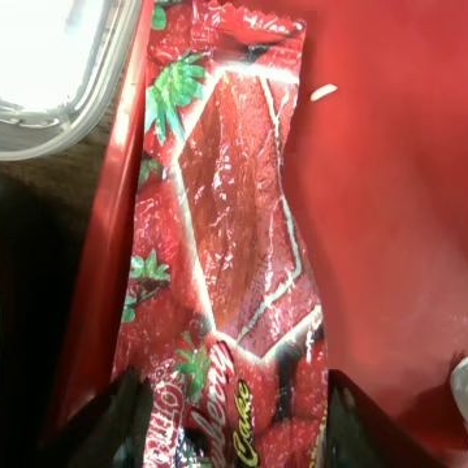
How far into the scene is the red tray near (440, 265), counting from the camera?
10 centimeters.
What planar nudge makes the fingers point straight at the red tray near (440, 265)?
Right 5 centimeters, then up 2 centimeters.
